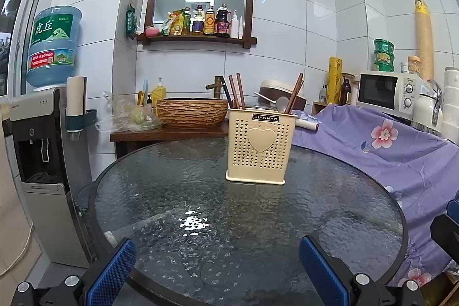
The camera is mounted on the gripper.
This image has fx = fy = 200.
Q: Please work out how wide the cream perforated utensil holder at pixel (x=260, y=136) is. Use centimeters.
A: 13.1
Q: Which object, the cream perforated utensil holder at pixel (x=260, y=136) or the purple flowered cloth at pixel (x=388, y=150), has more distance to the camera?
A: purple flowered cloth
